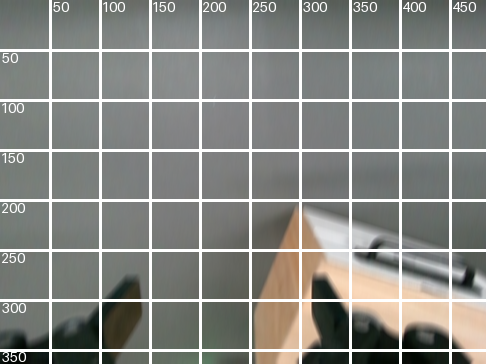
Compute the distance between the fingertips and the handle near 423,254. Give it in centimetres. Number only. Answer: 39.0
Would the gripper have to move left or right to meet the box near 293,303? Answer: right
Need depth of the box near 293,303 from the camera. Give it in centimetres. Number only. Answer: 42.3
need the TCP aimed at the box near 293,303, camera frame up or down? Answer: down
